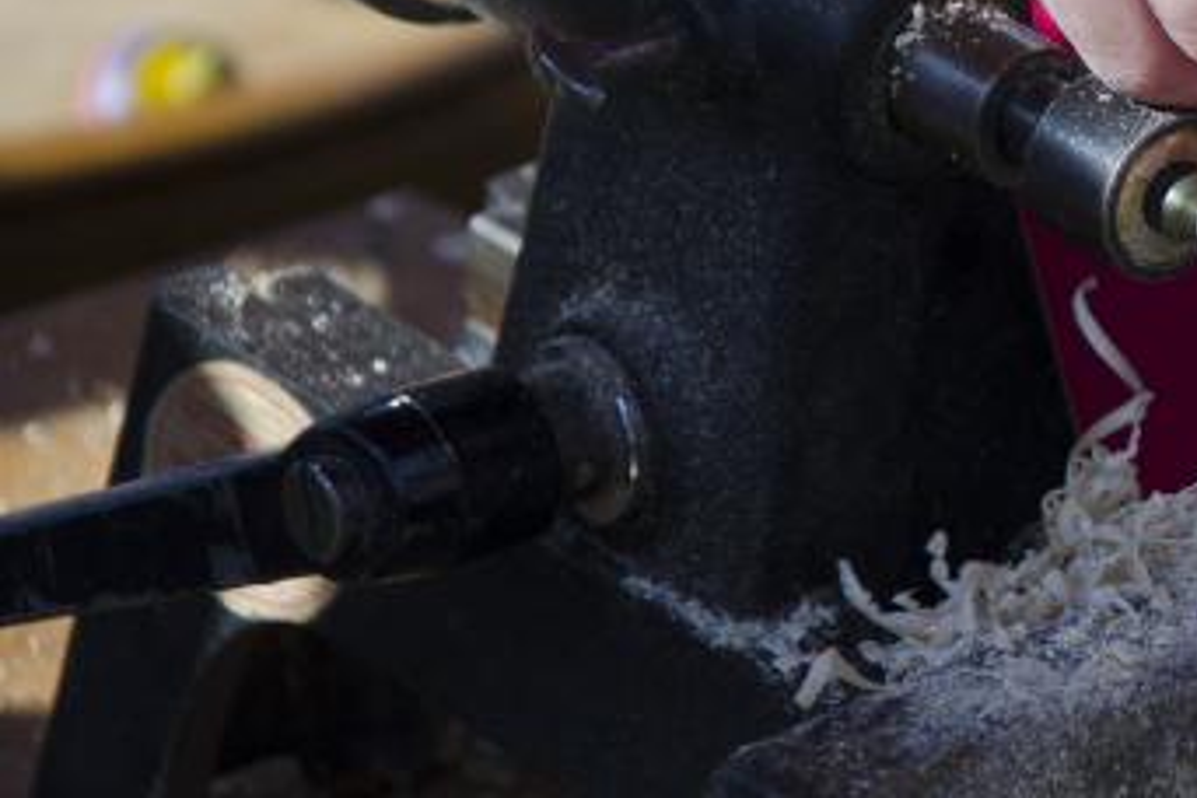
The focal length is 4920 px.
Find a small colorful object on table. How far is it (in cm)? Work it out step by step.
Pixel: (152, 75)
Endpoints: (78, 96), (232, 57)
Apparent span = √((232 − 78)² + (96 − 57)²) = 159 px
Real span ≈ 3.5 cm
Distance from the camera = focal length × real span ÷ apparent span = 4920 × 3.5 ÷ 159 = 108.3 cm
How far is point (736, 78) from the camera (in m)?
0.71
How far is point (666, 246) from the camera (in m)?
0.72
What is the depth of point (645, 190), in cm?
72.7
